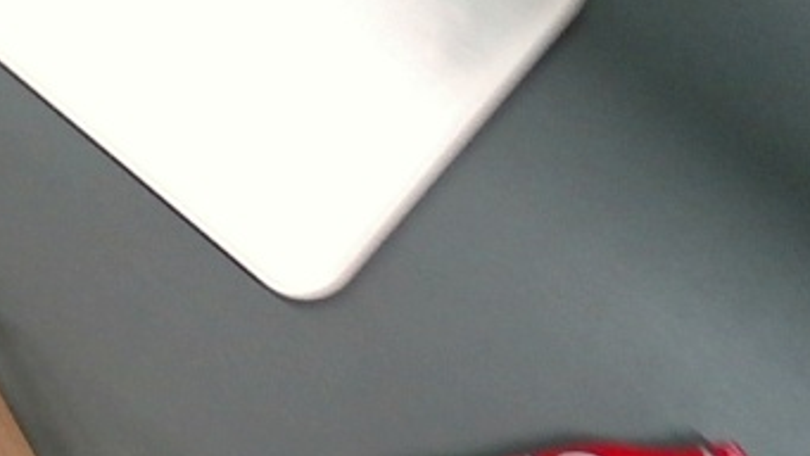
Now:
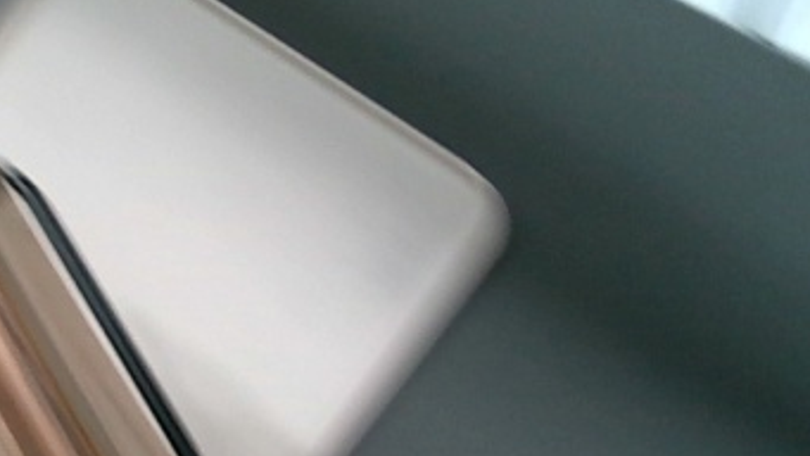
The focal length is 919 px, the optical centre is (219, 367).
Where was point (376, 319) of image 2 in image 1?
[444, 97]
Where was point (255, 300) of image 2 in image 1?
[312, 68]
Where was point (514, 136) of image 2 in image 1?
out of view
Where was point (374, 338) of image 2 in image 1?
[440, 118]
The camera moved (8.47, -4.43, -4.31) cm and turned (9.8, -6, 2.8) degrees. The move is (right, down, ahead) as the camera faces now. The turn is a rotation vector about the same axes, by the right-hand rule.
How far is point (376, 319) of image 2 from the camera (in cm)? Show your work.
Same point in image 1: (444, 97)
Lens distortion: small
Corrected for the turn = (444, 97) rotated by (-9.8, 6, -2.8) degrees = (529, 243)
Parallax in x = 529 - 376 = 153 px
Pixels from centre = 529 - 219 = 310 px
Depth = (focal length · move right - pixels from centre · move ahead) / parallax = (919 · 8.47 - 310 · (-4.31)) / 153 = (7783.93 - (-1336.1)) / 153 = 9120.03 / 153 = 59.6 cm
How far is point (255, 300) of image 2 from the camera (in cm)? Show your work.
Same point in image 1: (312, 68)
Lens distortion: small
Corrected for the turn = (312, 68) rotated by (-9.8, 6, -2.8) degrees = (394, 225)
Parallax in x = 394 - 255 = 139 px
Pixels from centre = 394 - 219 = 175 px
Depth = (focal length · move right - pixels from centre · move ahead) / parallax = (919 · 8.47 - 175 · (-4.31)) / 139 = (7783.93 - (-754.25)) / 139 = 8538.18 / 139 = 61.4 cm
